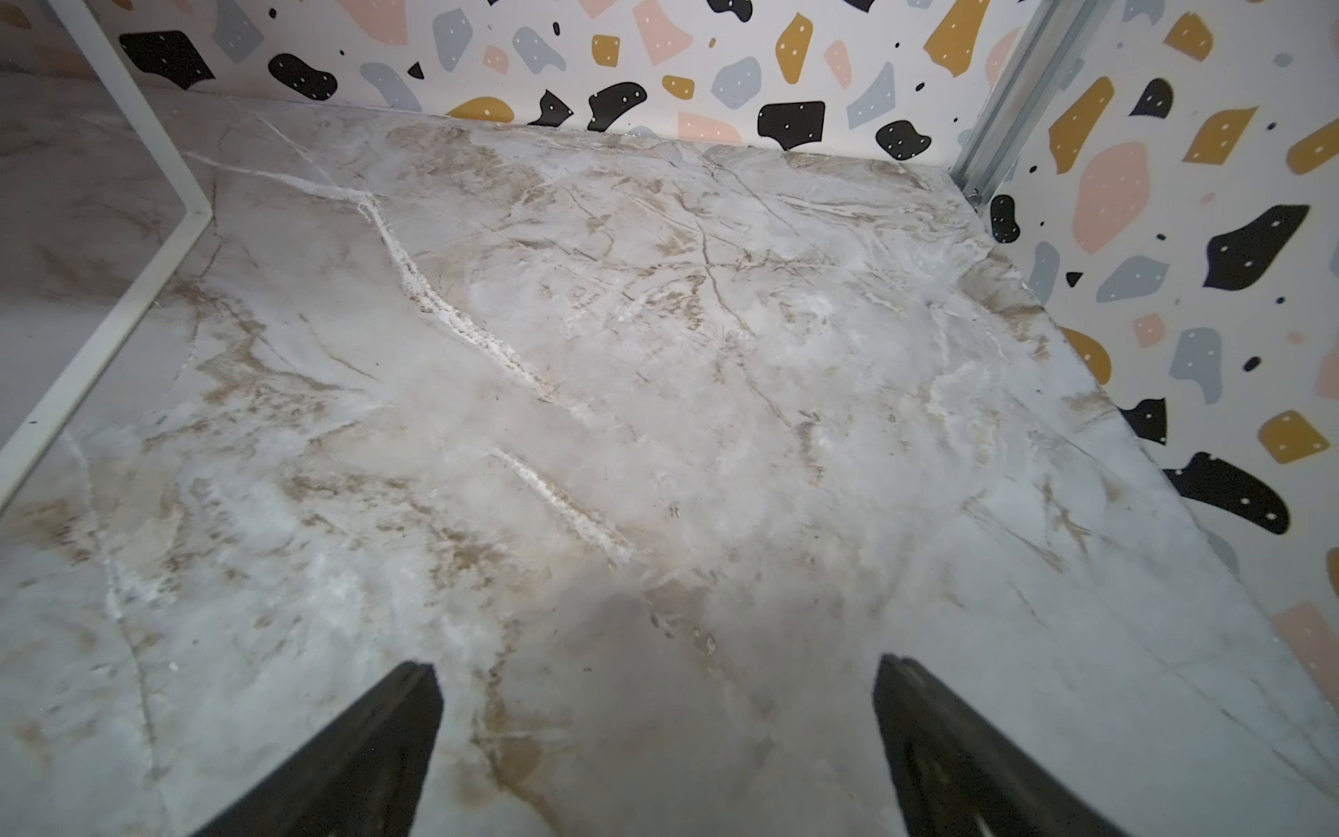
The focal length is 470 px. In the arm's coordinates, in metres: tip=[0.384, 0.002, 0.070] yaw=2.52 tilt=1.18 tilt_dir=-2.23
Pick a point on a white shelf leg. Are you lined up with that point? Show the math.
White shelf leg: at (145, 290)
Spot straight below the gripper: (646, 733)
Offset right in the image ≈ -0.241 m
Offset up in the image ≈ 0.158 m
Image right, in the arm's axes = (cos(yaw), sin(yaw)) = (cos(2.52), sin(2.52)) = (-0.813, 0.582)
Image up, in the arm's axes = (-sin(yaw), cos(yaw)) = (-0.582, -0.813)
Move = offset right × image right + offset up × image up = -0.241 × (-0.813, 0.582) + 0.158 × (-0.582, -0.813) = (0.104, -0.269) m
New position = tip + move = (0.384, 0.002) + (0.104, -0.269) = (0.488, -0.267) m
Distance to move = √(0.104² + (-0.269)²) = 0.288 m
Lined up (within 0.02 m)? 0.288 ≥ 0.02, so no
